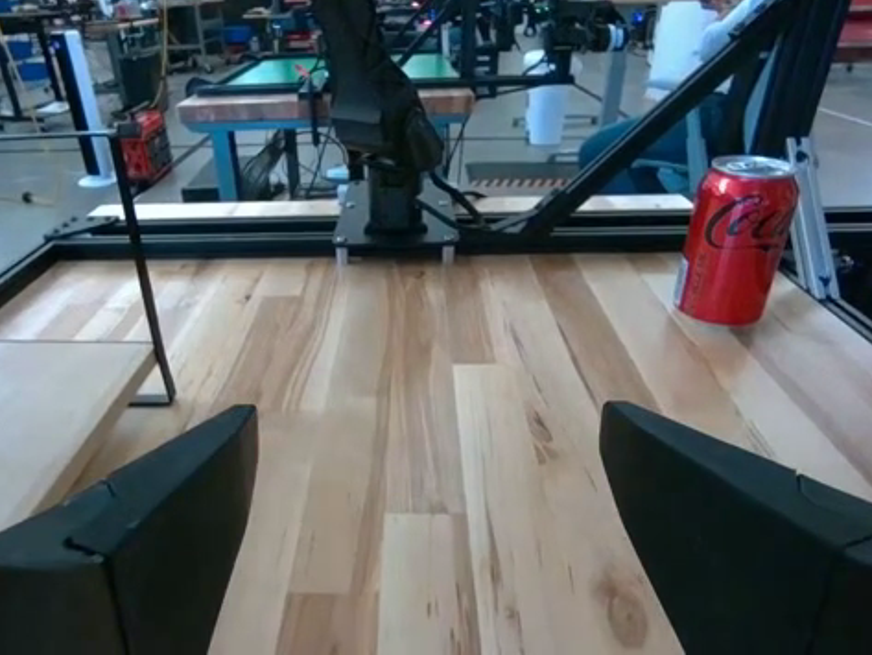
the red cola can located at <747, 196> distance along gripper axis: 0.33m
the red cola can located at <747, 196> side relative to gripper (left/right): Right
